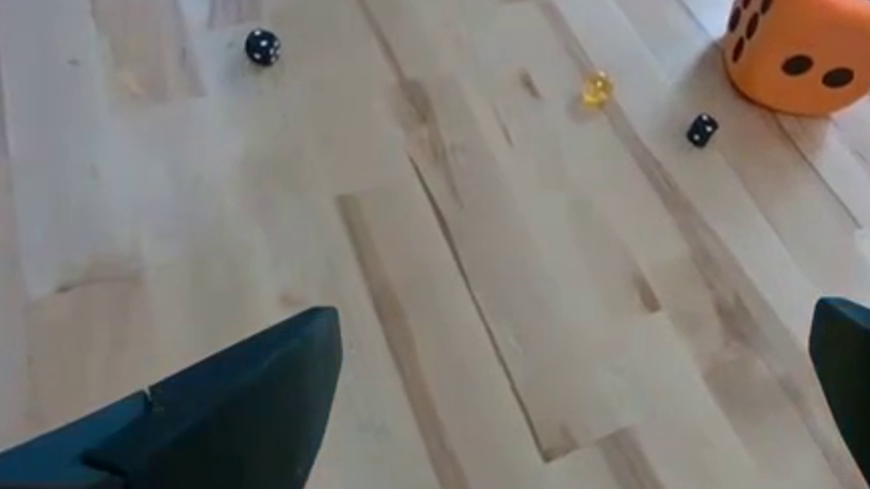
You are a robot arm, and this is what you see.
Is the die located at (820, 15) to the gripper's left or to its right? Answer in a sentence.
Relative to my fingers, the die located at (820, 15) is on my right.

Estimate the vertical offset, in the tool frame, from the end-effector axis to the die located at (820, 15). Answer in a sentence.
In the wrist camera image, the vertical offset of the die located at (820, 15) from the gripper's pointing line is 1.6 in up.

Is the die located at (820, 15) still farther away than 7 in along the line the tool tip is pointing? (Y/N)
Y

